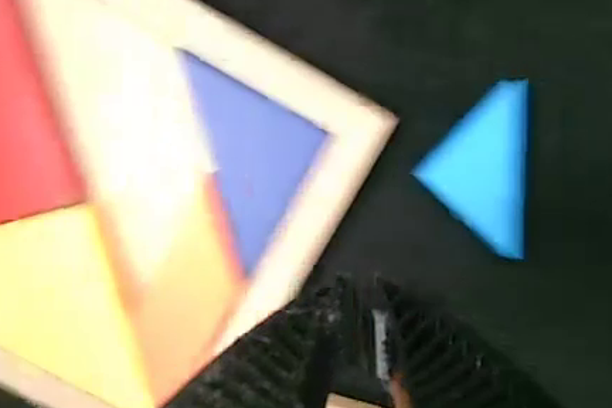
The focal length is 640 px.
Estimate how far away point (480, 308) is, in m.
0.188
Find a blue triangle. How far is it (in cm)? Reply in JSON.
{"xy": [475, 170], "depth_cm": 17.2}
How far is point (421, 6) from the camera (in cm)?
17.1
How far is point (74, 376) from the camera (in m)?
0.188
